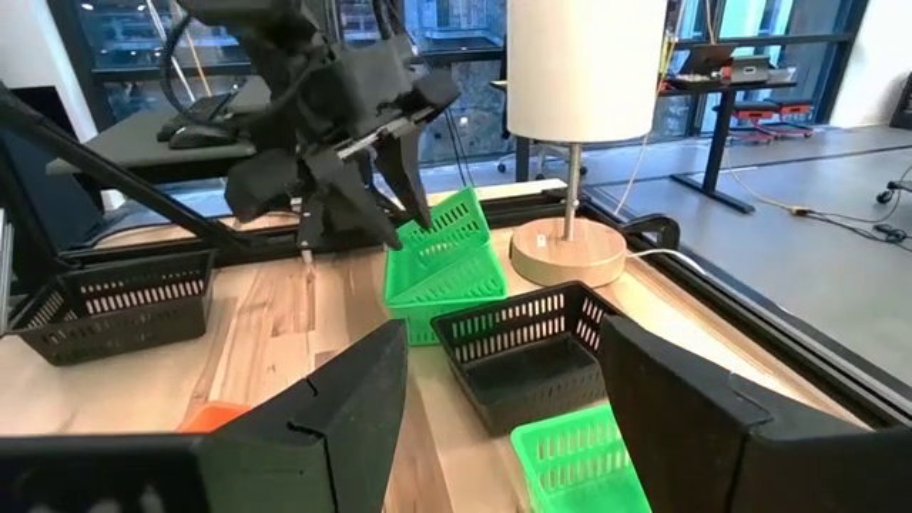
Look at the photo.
Input: gripper-frame offset to the green basket at (572, 451)?
Output: 5.8 cm to the right, 16.7 cm down and 14.0 cm forward to reach the green basket at (572, 451).
Input: Estimate the vertical offset, in the gripper's frame, from the end-effector axis to the black basket at (520, 342).
Output: Offset is 17.9 cm down.
Input: How far is the black basket at (520, 342) displaced sideways from the gripper fingers?
Output: Around 4.2 cm to the right.
Input: I want to know how far the black basket at (520, 342) is from the camera.
Output: The depth is 44.8 cm.
